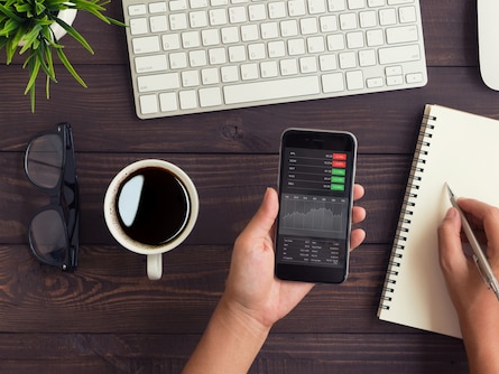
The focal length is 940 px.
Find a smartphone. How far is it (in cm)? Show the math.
Location: (314, 205)
Opposite edges: (310, 281), (319, 131)
Span in pixels = √((319 − 310)² + (281 − 131)²) = 150 px
True span ≈ 13.7 cm
Depth = focal length × true span / span in pixels = 940 × 13.7 / 150 = 85.9 cm
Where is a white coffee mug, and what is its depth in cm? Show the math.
Location: (151, 209)
Opposite edges: (150, 279), (151, 159)
Span in pixels = √((151 − 150)² + (279 − 159)²) = 120 px
True span ≈ 11.1 cm
Depth = focal length × true span / span in pixels = 940 × 11.1 / 120 = 87.0 cm
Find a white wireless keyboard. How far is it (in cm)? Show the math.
Location: (274, 34)
Opposite edges: (128, 49), (419, 18)
Span in pixels = √((419 − 128)² + (49 − 18)²) = 293 px
True span ≈ 27.6 cm
Depth = focal length × true span / span in pixels = 940 × 27.6 / 293 = 88.5 cm
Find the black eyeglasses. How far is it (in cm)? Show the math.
Location: (61, 195)
Opposite edges: (52, 131), (58, 267)
Span in pixels = √((58 − 52)² + (267 − 131)²) = 136 px
True span ≈ 12.9 cm
Depth = focal length × true span / span in pixels = 940 × 12.9 / 136 = 89.2 cm
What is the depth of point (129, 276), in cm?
90.5
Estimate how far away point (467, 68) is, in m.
0.915
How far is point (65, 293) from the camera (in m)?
0.905
